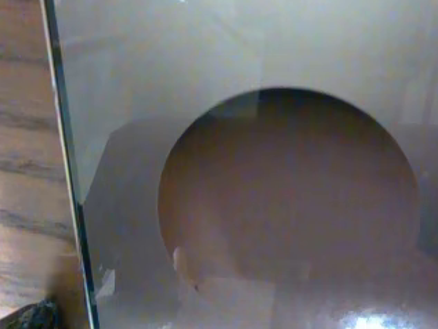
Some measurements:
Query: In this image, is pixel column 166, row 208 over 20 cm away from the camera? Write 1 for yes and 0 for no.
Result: 0
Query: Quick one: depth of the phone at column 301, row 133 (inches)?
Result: ~3.0 in
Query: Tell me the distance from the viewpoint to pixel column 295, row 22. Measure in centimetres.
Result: ~7.1 cm
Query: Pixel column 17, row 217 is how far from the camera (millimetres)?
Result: ~97 mm
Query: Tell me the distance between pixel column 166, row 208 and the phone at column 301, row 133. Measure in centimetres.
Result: ~2.9 cm
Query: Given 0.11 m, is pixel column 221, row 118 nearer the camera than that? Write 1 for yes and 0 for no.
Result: 1
